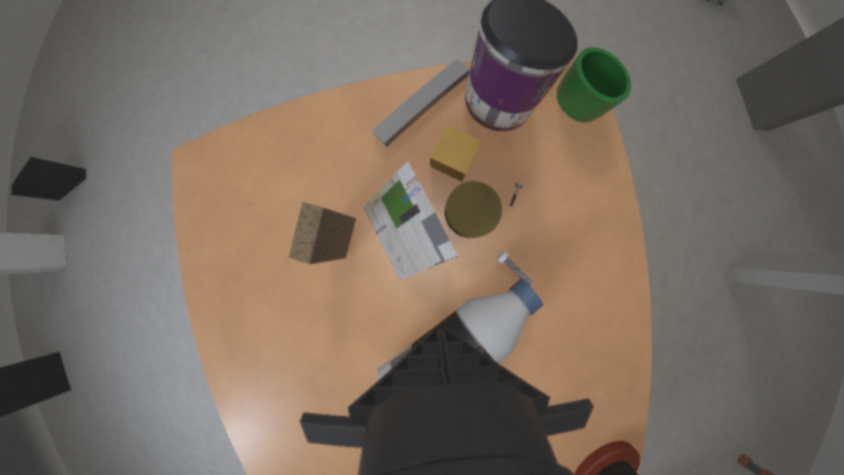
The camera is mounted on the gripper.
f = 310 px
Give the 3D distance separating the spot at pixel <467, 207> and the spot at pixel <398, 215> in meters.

0.06 metres.

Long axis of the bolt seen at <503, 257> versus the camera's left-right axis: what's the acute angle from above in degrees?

42°.

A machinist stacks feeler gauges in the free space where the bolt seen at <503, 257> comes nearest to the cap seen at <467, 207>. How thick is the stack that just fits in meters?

0.02 metres.

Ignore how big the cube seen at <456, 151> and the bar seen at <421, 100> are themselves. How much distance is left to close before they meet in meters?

0.03 metres.

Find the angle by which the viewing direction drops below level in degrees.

88°.

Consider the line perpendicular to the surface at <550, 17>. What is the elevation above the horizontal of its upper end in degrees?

90°.

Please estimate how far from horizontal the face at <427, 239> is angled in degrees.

52°.

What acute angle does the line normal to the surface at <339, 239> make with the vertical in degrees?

90°.

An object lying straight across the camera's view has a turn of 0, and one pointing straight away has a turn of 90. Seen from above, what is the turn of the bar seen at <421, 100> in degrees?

44°.

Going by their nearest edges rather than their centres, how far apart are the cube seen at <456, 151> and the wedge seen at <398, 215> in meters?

0.02 metres.

